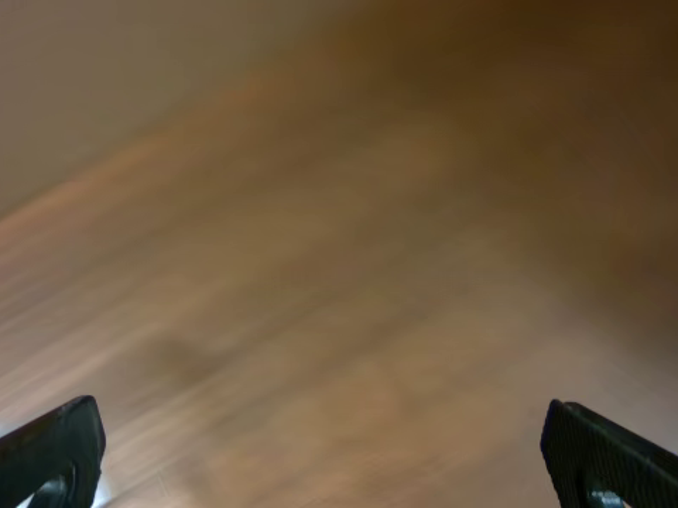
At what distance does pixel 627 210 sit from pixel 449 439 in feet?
0.753

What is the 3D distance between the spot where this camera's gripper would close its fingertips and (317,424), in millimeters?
263

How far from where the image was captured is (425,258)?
14.56 inches

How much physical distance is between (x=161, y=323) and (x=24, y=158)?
0.184 meters

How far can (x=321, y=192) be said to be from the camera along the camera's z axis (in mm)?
394

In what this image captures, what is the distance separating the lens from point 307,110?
419 millimetres

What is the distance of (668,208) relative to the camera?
0.365m

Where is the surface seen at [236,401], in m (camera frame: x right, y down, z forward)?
(-0.079, 0.113, 0.351)

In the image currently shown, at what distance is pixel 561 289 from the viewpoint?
354 mm

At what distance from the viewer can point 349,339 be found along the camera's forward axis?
0.357 m

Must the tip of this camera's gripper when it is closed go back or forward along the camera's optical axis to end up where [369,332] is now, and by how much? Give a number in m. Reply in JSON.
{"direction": "forward", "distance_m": 0.262}

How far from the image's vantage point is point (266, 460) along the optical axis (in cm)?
33.7

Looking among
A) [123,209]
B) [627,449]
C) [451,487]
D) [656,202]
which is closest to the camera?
[627,449]

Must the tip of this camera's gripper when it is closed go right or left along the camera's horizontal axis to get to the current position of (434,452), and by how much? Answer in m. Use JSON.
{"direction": "right", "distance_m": 0.070}

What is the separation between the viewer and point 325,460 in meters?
0.334

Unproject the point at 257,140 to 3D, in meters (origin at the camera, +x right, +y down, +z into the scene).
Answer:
(-0.074, -0.103, 0.415)

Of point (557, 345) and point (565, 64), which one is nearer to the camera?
point (557, 345)

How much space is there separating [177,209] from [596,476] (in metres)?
0.381

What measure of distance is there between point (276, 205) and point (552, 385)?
259 millimetres

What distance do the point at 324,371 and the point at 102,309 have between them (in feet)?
0.638

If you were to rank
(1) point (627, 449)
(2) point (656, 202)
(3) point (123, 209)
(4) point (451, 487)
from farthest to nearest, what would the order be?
(3) point (123, 209) > (2) point (656, 202) > (4) point (451, 487) > (1) point (627, 449)

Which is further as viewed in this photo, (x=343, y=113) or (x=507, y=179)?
(x=343, y=113)

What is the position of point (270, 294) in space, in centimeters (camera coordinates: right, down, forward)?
(-5.6, 3.3, 37.2)

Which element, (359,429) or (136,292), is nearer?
(359,429)

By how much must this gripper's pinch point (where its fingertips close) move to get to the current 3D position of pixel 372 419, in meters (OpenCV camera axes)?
(0.026, 0.088, 0.244)

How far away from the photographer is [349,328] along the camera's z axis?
1.179 feet

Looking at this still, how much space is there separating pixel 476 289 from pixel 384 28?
0.265m
